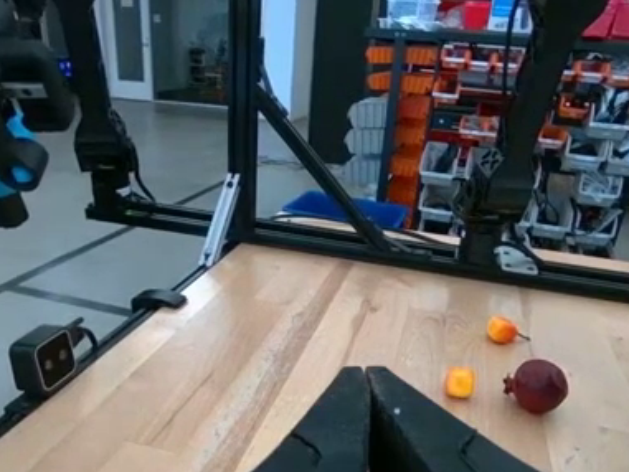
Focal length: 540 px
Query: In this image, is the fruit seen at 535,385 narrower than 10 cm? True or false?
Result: true
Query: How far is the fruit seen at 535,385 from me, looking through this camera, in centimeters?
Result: 47.7 cm
